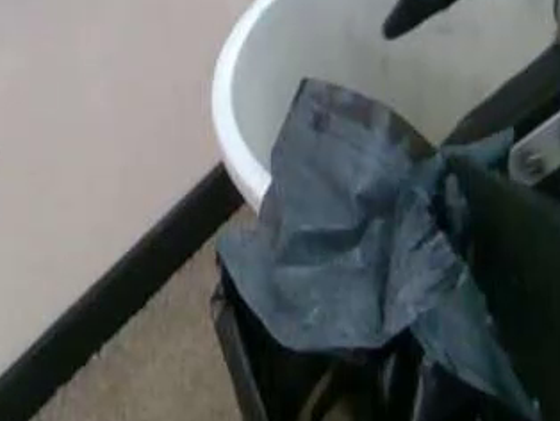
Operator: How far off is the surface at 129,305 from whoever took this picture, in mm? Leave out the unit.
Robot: 596
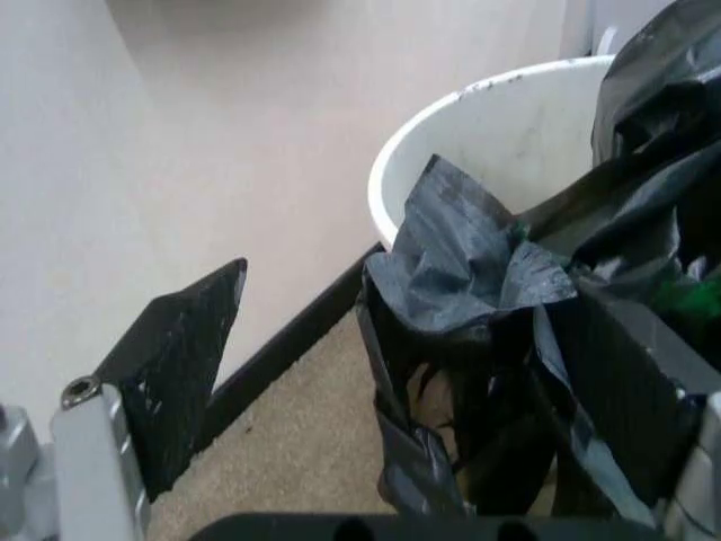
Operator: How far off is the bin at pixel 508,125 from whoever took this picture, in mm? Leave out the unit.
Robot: 368
